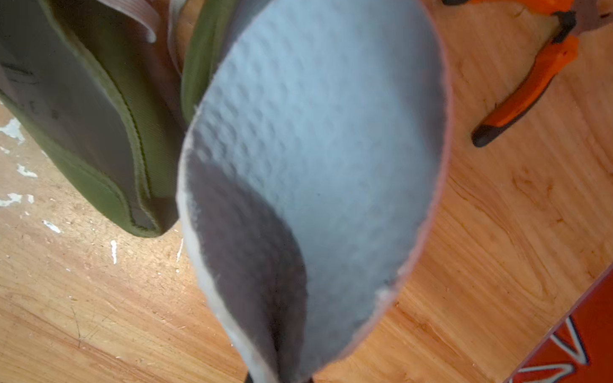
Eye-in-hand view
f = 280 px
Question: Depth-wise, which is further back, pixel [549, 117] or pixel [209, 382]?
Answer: Given pixel [549, 117] and pixel [209, 382], the farther one from the lens is pixel [549, 117].

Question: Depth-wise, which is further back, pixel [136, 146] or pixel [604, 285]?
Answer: Given pixel [136, 146] and pixel [604, 285], the farther one from the lens is pixel [604, 285].

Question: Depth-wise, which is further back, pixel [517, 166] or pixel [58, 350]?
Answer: Given pixel [517, 166] and pixel [58, 350], the farther one from the lens is pixel [517, 166].

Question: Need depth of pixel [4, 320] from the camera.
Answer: Along the camera's viewing axis, pixel [4, 320] is 20.0 cm out.

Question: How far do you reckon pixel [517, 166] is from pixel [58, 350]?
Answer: Pixel [517, 166] and pixel [58, 350] sit about 45.1 cm from each other.

